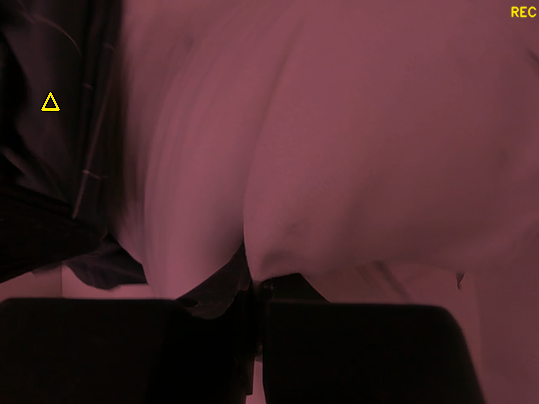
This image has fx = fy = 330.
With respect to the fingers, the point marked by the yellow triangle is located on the left.
